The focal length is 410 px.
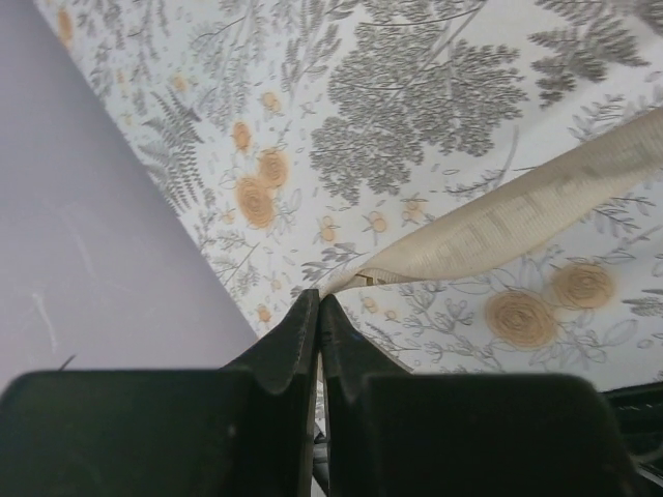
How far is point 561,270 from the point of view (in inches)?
8.42

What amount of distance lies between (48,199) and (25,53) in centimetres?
19.5

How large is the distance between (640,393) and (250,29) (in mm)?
324

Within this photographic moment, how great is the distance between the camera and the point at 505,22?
0.613 ft

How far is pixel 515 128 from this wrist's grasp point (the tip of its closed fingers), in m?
0.14

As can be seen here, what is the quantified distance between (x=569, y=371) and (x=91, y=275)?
1.358 ft

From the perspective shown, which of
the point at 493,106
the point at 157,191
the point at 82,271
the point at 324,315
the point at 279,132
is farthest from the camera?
the point at 157,191

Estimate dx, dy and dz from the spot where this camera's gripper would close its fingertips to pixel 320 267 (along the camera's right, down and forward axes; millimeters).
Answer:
(-1, -6, 179)

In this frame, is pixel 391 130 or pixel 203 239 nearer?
pixel 391 130

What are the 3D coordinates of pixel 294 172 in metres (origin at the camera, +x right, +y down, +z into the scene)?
(-0.021, -0.060, 0.305)

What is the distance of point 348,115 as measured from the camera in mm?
257

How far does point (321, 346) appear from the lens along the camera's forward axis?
0.10 metres

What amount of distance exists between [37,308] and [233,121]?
24.8cm

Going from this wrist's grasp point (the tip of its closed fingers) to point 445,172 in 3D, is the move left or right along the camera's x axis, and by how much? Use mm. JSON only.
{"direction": "right", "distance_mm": 72}

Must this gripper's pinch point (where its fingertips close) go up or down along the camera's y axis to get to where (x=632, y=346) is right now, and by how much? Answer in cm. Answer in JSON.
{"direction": "down", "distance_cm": 3.0}

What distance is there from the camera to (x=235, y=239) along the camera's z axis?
38.5 centimetres

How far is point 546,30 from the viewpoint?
0.18 m

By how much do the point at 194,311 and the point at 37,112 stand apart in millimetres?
279

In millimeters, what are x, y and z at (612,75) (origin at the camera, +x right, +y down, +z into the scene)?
(123, -75, 171)

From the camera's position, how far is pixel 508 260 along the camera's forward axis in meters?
0.22

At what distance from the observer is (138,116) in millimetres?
405

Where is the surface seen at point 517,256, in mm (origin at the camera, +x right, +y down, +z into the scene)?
(106, 2, 220)

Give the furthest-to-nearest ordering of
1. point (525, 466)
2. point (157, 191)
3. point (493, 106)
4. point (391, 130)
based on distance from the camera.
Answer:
1. point (157, 191)
2. point (391, 130)
3. point (493, 106)
4. point (525, 466)

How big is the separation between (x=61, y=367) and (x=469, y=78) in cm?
39.3

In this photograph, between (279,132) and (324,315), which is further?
(279,132)

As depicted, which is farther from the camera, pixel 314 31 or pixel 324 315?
pixel 314 31

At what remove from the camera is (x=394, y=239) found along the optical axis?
0.27 m
